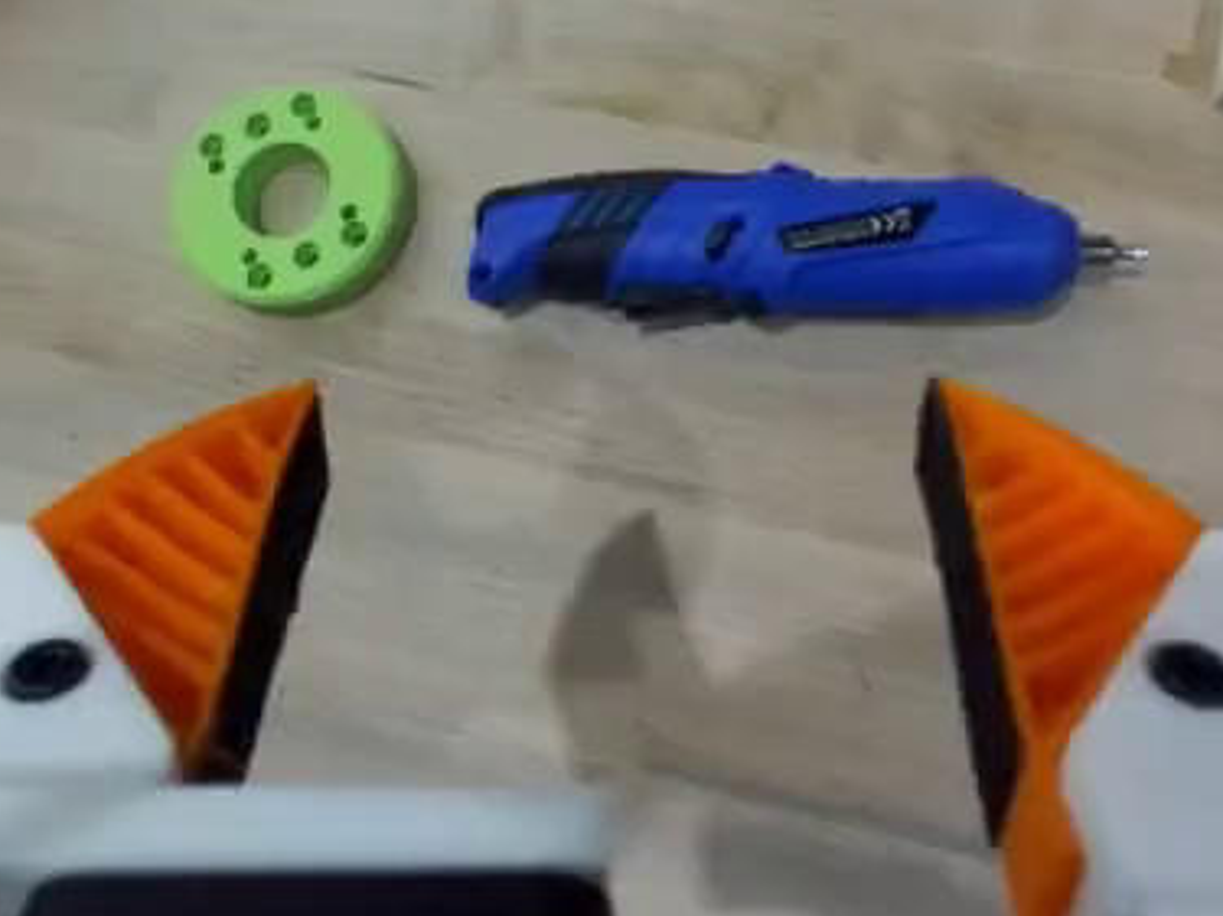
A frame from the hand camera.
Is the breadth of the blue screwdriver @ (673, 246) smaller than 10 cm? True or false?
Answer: True.
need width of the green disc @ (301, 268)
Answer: About 9.0 cm.
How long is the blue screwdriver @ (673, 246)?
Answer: About 22.2 cm.
